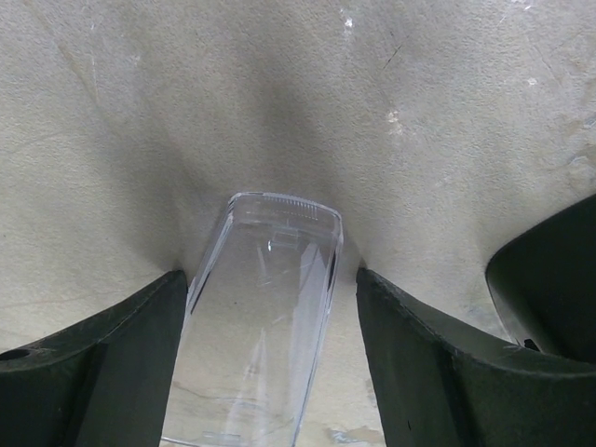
What's the z-distance of pixel (306, 86) from the camera?
A. 6.1 cm B. 10.8 cm C. 3.5 cm D. 19.0 cm
B.
From this vantage point, how far off is pixel (191, 205)?
A. 12.8 cm B. 19.4 cm
A.
Along the optical axis, what's the offset from pixel (160, 96) to pixel (343, 234)?
A. 1.5 cm B. 15.7 cm C. 3.3 cm D. 7.2 cm
C.
Which one is less deep in the scene, pixel (56, 100) or pixel (515, 260)?
A. pixel (56, 100) B. pixel (515, 260)
A.
How far is pixel (420, 228) from me, looking through this camera?
A. 13.9 cm B. 9.6 cm C. 29.4 cm D. 20.2 cm
A.
